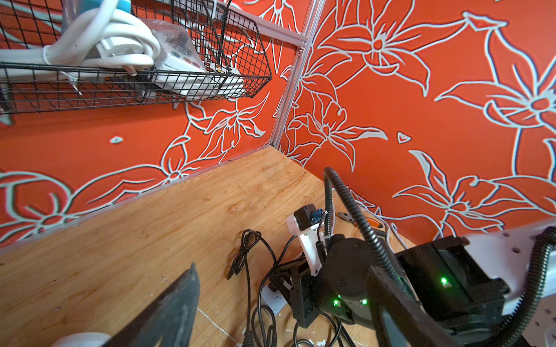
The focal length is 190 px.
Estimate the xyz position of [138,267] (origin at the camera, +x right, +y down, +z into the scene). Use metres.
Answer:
(-0.254, 0.166, 0.346)

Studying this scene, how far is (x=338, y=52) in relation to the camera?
0.67m

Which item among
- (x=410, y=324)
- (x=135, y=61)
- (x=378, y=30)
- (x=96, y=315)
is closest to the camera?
(x=410, y=324)

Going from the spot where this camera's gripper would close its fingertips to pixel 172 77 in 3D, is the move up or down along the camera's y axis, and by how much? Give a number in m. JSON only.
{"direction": "up", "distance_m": 0.155}

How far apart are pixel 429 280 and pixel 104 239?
501 mm

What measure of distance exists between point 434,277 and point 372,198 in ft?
2.01

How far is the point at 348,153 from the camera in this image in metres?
0.75

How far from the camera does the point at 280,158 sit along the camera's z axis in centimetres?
79.5

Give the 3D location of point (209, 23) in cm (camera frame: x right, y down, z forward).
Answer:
(-14.7, -27.6, 39.7)

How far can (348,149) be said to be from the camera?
0.75m

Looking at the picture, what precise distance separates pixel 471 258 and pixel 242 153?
0.69m

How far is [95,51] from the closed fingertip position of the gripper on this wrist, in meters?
0.23

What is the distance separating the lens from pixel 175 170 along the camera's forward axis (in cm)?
53.7

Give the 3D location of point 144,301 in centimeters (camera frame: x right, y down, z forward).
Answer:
(-21.9, 20.1, 31.2)

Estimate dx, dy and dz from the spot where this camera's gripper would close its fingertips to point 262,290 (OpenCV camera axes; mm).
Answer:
(-36, 171, 281)

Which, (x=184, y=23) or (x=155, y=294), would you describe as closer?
(x=155, y=294)

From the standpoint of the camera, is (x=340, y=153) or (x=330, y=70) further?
(x=340, y=153)

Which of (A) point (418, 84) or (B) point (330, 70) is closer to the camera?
(A) point (418, 84)

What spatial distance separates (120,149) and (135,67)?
0.946 feet

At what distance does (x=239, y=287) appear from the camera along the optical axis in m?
0.37

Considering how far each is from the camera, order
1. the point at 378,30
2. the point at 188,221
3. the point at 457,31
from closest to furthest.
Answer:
the point at 188,221
the point at 457,31
the point at 378,30

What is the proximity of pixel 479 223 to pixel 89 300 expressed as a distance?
0.94 m

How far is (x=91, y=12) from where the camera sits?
15.0cm

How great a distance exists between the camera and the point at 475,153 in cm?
55.1

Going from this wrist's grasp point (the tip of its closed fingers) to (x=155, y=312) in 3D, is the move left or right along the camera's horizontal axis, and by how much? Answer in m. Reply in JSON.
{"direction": "left", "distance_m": 0.044}

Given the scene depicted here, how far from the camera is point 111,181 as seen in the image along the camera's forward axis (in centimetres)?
41.3

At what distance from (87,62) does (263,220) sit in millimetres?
426
